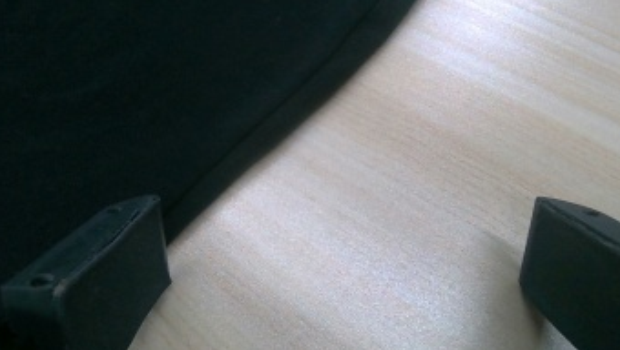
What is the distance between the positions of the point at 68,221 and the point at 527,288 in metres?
0.113

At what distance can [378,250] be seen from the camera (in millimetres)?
106

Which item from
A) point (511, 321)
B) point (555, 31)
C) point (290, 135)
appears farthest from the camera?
point (555, 31)

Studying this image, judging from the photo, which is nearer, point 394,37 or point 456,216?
point 456,216

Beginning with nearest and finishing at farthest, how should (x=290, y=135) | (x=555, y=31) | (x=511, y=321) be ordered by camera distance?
(x=511, y=321) < (x=290, y=135) < (x=555, y=31)

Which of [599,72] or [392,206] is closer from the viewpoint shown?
[392,206]

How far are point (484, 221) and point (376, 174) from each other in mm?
32

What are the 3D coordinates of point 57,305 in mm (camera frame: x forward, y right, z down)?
(52, -34, 18)

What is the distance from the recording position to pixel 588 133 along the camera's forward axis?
124 millimetres

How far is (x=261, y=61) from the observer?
0.133 metres

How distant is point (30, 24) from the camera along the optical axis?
139 millimetres

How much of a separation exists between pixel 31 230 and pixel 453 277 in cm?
10.9

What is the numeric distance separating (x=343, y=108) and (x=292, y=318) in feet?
0.216

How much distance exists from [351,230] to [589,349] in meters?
0.057

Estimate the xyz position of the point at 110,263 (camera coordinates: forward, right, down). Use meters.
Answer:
(0.063, -0.032, 0.014)

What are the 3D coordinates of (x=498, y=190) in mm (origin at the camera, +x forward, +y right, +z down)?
(115, 55, 5)

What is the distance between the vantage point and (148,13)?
0.142m

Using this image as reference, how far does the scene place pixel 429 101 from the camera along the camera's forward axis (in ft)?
0.423

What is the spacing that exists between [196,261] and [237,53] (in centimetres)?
7.1

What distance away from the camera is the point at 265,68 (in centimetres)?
13.1

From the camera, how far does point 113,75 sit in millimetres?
129

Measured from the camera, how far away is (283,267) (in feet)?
0.340

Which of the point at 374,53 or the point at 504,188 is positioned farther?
the point at 374,53
